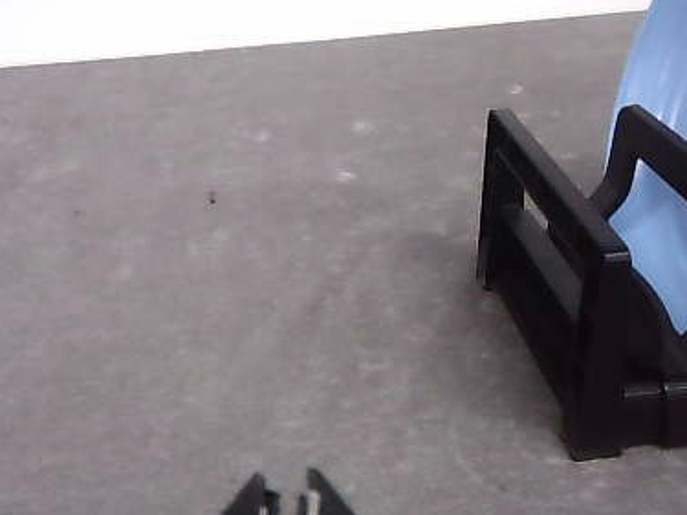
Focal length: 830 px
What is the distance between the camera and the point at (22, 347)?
35.6 cm
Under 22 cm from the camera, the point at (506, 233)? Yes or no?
no
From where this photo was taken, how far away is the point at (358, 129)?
54.6 cm
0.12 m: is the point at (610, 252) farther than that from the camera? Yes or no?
yes
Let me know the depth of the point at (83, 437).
30.4 cm
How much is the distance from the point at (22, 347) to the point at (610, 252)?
24.6 cm
